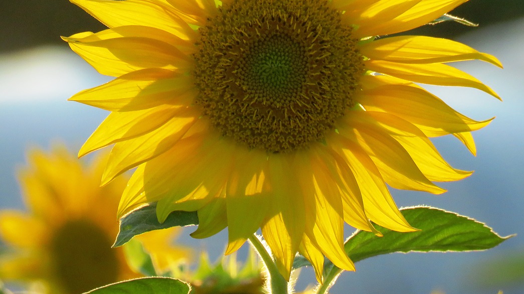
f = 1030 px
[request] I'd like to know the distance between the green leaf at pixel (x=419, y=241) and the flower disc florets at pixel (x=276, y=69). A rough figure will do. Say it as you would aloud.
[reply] ten centimetres
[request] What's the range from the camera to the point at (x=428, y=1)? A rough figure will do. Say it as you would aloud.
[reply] forty-four centimetres
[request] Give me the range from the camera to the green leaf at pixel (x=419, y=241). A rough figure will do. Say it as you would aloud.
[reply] forty-five centimetres
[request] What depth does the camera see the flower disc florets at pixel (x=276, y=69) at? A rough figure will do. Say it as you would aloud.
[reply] forty-eight centimetres
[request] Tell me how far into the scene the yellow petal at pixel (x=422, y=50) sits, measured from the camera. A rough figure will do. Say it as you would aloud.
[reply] forty-five centimetres
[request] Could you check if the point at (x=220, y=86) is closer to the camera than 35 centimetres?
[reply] no
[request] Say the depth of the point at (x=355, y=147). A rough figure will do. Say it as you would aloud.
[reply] forty-five centimetres
